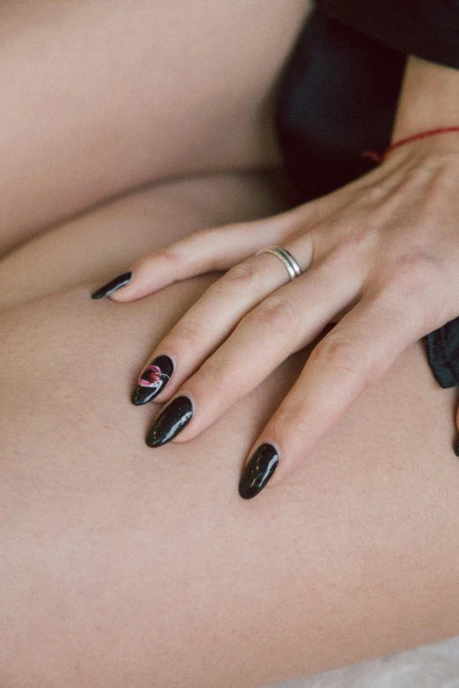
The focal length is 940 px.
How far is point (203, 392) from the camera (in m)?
0.29
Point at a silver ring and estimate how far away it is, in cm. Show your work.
Position in the image: (285, 259)
Opposite edges: (267, 247), (301, 273)
Apparent size = sqrt((301 - 267)^2 + (273 - 247)^2) = 43 px
Real size ≈ 1.5 cm
Depth = focal length * real size / apparent size = 940 * 1.5 / 43 = 32.8 cm
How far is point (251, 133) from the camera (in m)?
0.43
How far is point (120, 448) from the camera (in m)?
0.28
